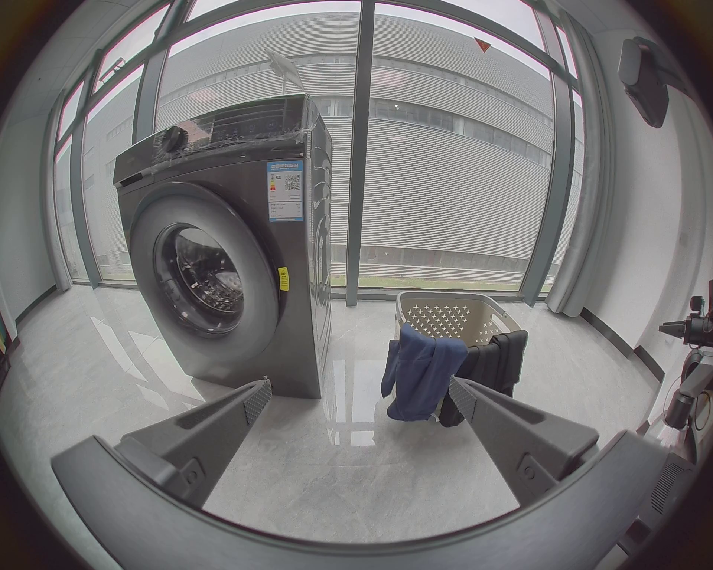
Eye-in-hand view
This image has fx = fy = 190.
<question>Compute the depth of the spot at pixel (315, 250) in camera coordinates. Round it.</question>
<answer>0.42 metres</answer>
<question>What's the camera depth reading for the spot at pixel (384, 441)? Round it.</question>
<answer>0.49 metres</answer>
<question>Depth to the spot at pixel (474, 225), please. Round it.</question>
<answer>1.13 metres</answer>
